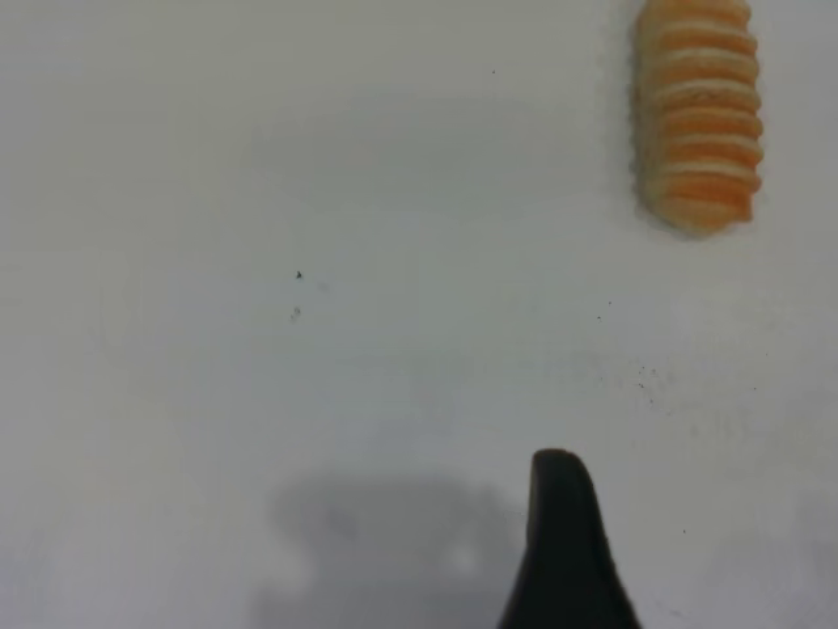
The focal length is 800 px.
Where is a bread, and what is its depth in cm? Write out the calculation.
Pixel: (698, 113)
Opposite edges: (633, 117), (760, 117)
Span in the image = 760 - 633 = 127 px
True span ≈ 6.8 cm
Depth = focal length × true span / span in the image = 800 × 6.8 / 127 = 42.8 cm
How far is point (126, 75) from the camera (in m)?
0.47
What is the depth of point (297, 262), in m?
0.44
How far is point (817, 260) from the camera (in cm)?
44.5
